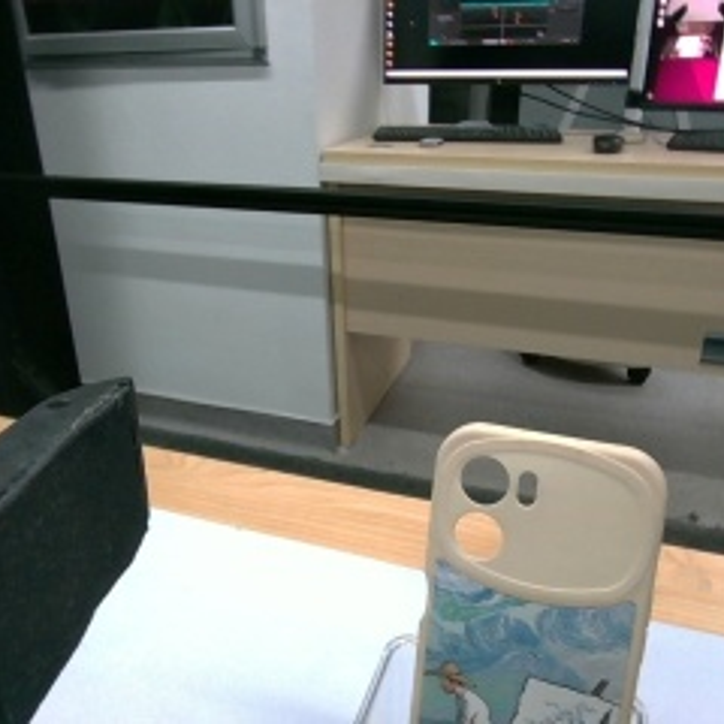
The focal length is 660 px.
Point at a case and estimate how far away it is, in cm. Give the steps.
Location: (535, 595)
Edges: (425, 570), (653, 596)
Apparent size = √((653 - 425)² + (596 - 570)²) = 229 px
Real size ≈ 8.0 cm
Depth = focal length · real size / apparent size = 660 · 8.0 / 229 = 23.1 cm
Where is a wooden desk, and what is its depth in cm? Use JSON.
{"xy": [713, 285], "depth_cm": 127.4}
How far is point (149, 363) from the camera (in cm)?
179.1
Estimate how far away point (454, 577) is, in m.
0.25
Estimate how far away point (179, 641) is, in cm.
36.0
